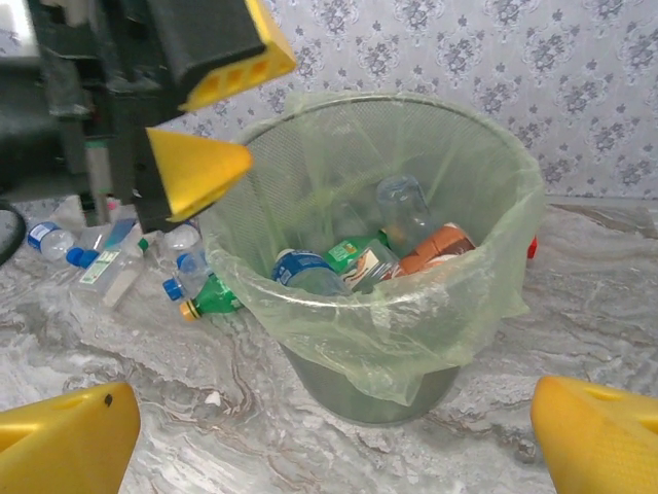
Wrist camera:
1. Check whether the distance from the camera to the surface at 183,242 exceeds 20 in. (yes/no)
yes
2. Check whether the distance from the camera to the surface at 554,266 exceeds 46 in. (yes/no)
no
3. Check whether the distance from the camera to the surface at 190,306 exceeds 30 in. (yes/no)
no
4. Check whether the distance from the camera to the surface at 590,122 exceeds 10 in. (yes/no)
yes
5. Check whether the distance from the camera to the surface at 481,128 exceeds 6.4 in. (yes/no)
yes
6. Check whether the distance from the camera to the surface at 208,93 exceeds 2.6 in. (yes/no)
yes
